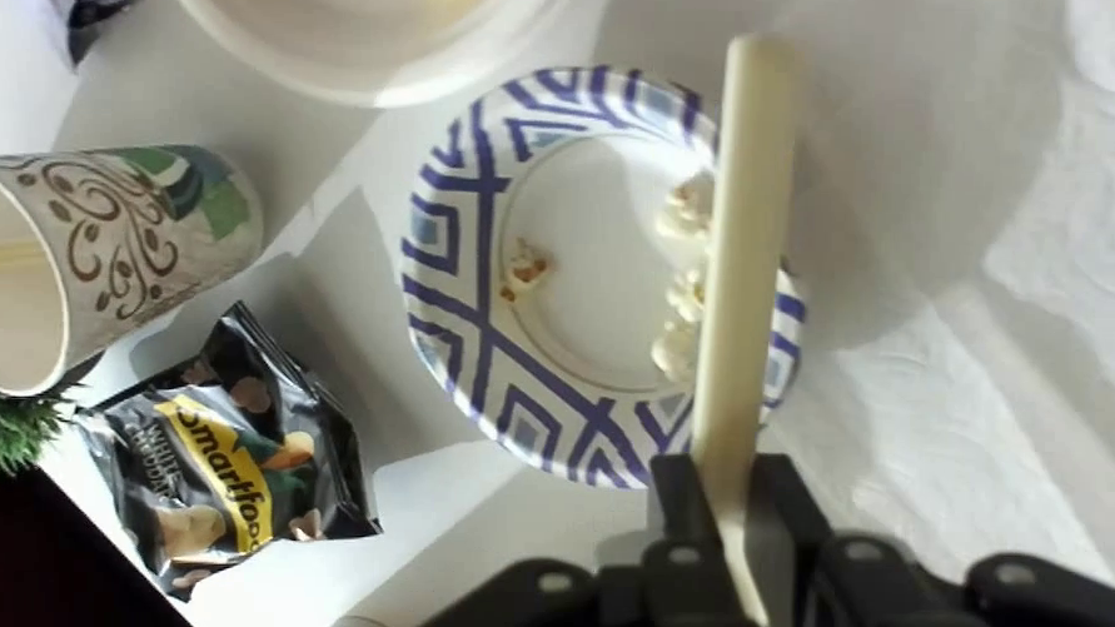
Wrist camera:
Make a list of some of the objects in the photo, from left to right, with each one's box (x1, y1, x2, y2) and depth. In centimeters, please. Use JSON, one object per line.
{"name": "black Smartfood popcorn bag", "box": [76, 303, 378, 599], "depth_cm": 44.9}
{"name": "blue patterned paper plate", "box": [400, 66, 806, 488], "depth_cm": 33.7}
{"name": "popcorn piece", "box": [504, 238, 549, 295], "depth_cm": 35.6}
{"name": "popcorn piece", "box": [651, 318, 698, 383], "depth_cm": 33.5}
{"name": "popcorn piece", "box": [656, 176, 711, 240], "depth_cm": 31.3}
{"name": "popcorn piece", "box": [667, 267, 705, 324], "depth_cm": 33.1}

